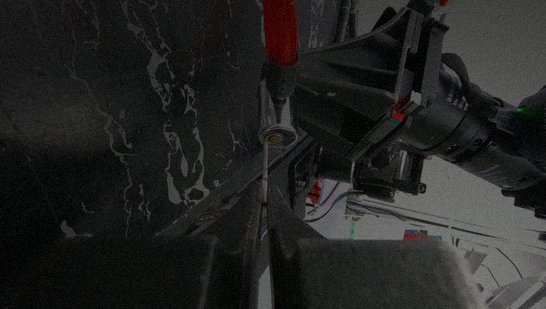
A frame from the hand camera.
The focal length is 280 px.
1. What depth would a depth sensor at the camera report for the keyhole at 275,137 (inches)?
6.6 in
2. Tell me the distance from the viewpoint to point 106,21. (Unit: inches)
5.3 in
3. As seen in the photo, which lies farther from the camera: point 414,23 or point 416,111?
point 414,23
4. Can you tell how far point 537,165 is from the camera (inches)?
7.1 in
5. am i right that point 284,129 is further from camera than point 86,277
yes
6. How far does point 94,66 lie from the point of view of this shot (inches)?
5.3 in
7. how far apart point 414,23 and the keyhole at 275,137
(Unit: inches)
5.3 in
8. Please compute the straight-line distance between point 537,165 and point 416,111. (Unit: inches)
3.7 in
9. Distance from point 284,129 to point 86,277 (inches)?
5.4 in
